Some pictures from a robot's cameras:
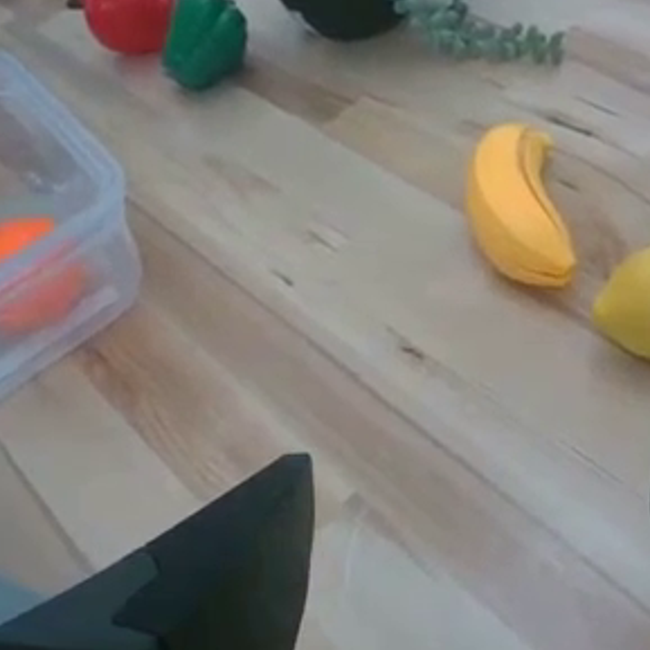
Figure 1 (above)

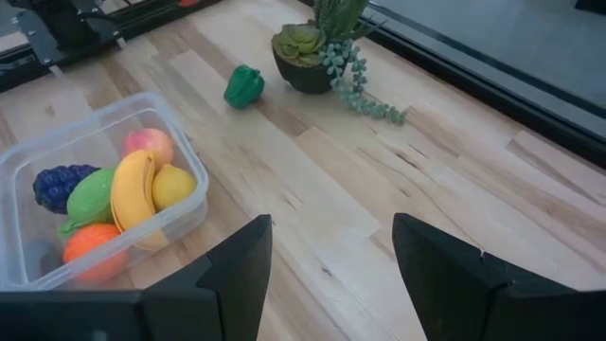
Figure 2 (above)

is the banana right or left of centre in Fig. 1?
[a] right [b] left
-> [a] right
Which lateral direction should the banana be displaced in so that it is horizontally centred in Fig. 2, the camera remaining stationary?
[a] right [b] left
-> [a] right
